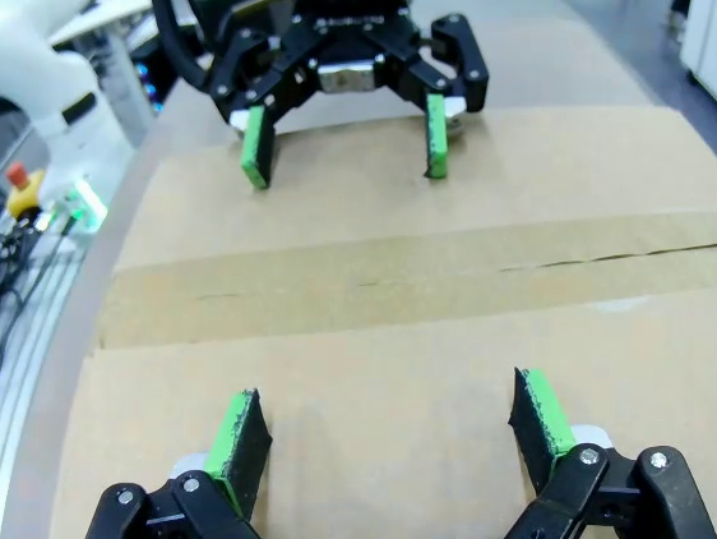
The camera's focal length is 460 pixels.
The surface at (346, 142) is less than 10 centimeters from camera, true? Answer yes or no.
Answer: no
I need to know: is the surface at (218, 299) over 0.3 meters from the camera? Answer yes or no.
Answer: no
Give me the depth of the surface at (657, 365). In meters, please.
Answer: Estimated at 0.139 meters.
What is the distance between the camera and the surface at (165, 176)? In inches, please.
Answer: 9.9 inches, roughly.
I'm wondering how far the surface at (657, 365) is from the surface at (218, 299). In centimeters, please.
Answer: About 17.1 centimeters.
